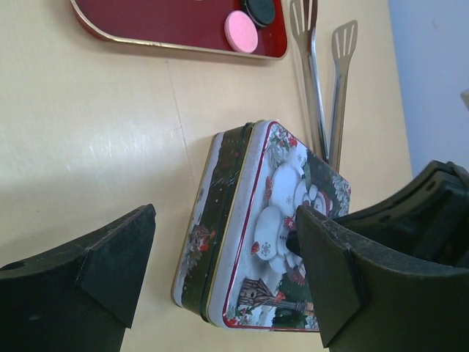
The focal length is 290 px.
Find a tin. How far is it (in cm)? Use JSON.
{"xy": [239, 279], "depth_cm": 20.8}
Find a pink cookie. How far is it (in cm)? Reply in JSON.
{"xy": [239, 28], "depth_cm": 30.3}
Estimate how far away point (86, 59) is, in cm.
20.9
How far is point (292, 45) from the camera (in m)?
0.381
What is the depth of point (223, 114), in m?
0.294
